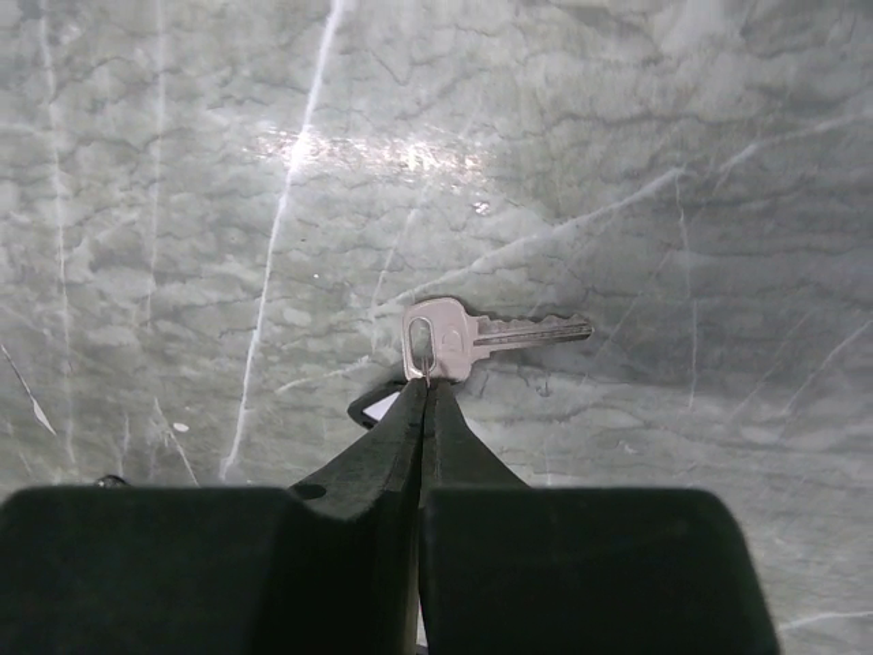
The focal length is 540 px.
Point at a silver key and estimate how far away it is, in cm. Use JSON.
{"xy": [465, 340], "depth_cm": 15.8}
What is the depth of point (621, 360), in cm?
14.9
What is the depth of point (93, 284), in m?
0.19
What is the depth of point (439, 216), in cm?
13.9
